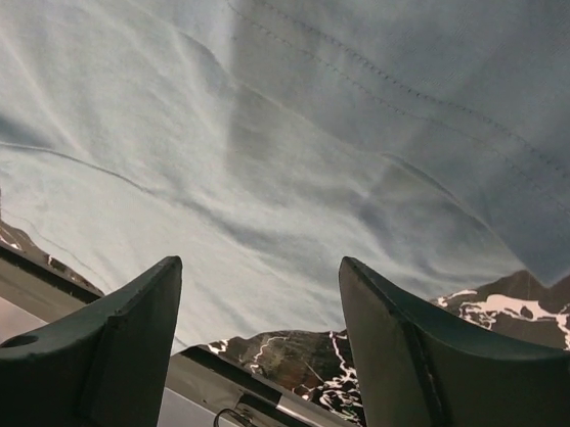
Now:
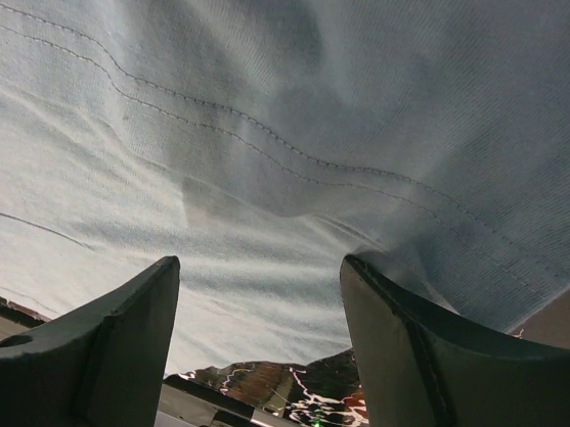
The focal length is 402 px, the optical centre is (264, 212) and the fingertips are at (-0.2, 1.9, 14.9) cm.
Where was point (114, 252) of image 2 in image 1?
[174, 196]
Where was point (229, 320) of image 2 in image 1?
[270, 280]
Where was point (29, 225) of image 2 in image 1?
[92, 168]
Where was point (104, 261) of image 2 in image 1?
[158, 209]
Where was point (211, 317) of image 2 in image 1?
[251, 277]
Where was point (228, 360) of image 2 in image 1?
[256, 329]
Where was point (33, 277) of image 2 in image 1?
[78, 227]
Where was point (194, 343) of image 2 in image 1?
[226, 308]
